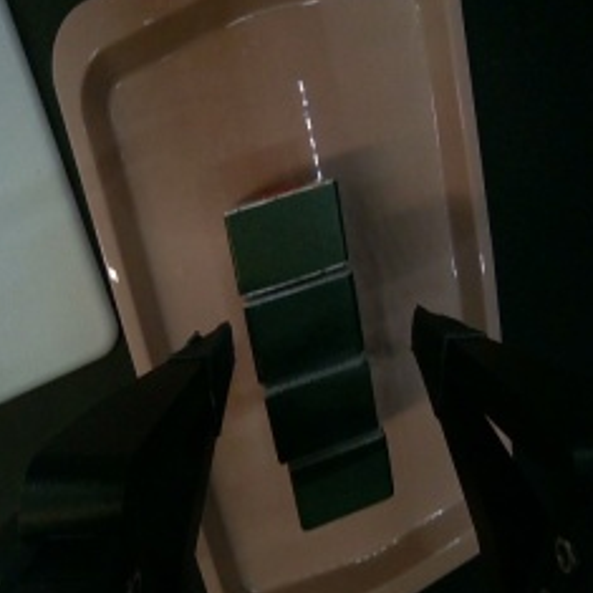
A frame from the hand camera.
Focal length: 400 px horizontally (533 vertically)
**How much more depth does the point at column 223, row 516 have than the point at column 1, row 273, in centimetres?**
3.1 centimetres

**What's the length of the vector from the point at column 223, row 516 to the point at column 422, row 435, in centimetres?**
9.9 centimetres

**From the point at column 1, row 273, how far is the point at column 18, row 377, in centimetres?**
3.2 centimetres

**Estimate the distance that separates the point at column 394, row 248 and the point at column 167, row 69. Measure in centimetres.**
10.7 centimetres

